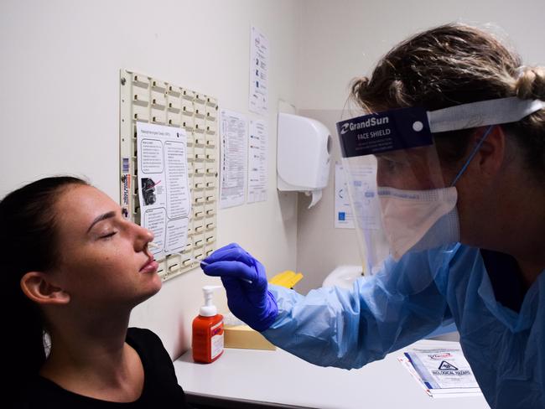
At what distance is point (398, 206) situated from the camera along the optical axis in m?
0.92

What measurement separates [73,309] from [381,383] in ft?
3.24

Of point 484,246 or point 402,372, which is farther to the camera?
point 402,372

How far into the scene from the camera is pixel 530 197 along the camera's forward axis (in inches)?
33.0

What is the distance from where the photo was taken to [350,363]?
117 cm

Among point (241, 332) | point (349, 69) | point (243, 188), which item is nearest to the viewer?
point (241, 332)

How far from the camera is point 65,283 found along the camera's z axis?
2.40ft

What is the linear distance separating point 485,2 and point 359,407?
2.49 meters

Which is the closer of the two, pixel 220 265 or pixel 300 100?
pixel 220 265

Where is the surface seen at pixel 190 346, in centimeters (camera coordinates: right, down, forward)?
(-30, 51, 152)

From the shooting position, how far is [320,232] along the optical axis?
282 centimetres

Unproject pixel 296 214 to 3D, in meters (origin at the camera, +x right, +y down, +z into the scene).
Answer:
(0.16, 0.07, 2.82)

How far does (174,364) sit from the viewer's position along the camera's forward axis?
1381mm

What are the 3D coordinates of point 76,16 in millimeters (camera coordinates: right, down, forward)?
(-435, -418, 934)

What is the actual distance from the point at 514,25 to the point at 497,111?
2.21m

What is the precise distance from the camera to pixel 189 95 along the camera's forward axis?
1.37 meters

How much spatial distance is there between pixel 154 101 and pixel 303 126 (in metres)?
1.28

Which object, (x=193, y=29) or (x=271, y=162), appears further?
(x=271, y=162)

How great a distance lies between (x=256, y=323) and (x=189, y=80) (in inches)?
32.0

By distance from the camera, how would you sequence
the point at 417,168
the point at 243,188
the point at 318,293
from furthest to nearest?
1. the point at 243,188
2. the point at 318,293
3. the point at 417,168

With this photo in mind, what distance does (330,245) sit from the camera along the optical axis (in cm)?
281

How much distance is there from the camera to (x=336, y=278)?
250 centimetres

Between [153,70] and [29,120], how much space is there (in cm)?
45
